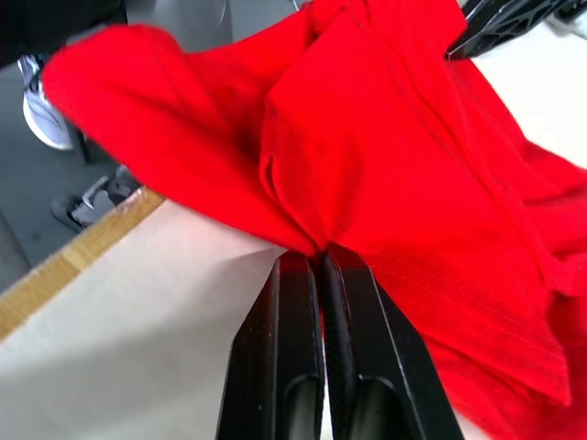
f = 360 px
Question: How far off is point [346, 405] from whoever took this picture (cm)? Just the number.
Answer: 6.1

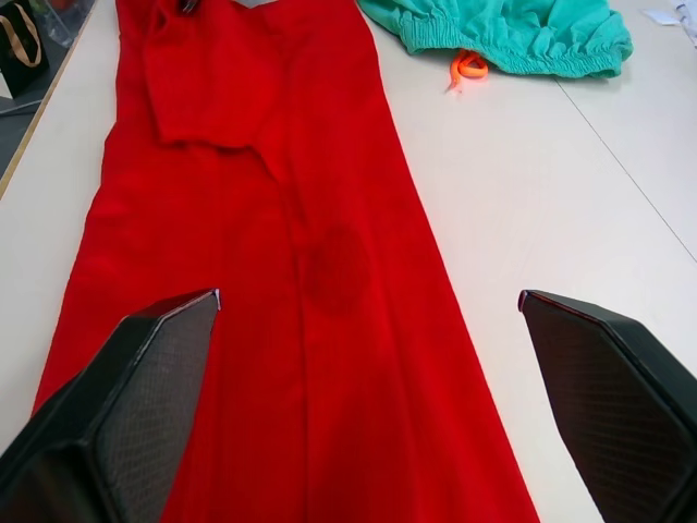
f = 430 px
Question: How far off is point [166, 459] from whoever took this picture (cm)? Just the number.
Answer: 7.0

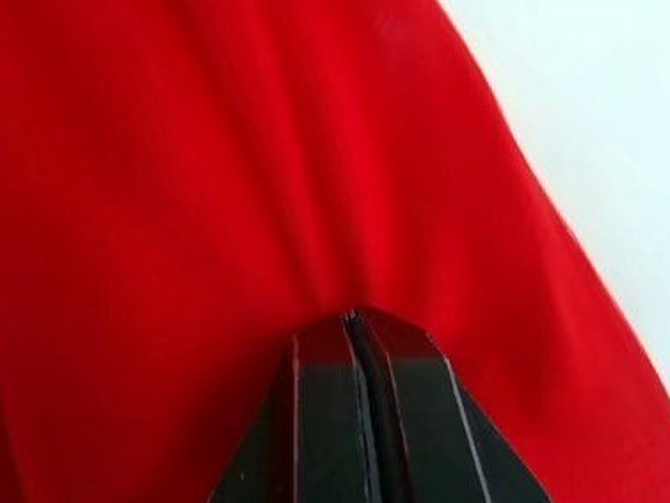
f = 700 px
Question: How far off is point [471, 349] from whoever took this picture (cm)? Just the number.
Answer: 9.9

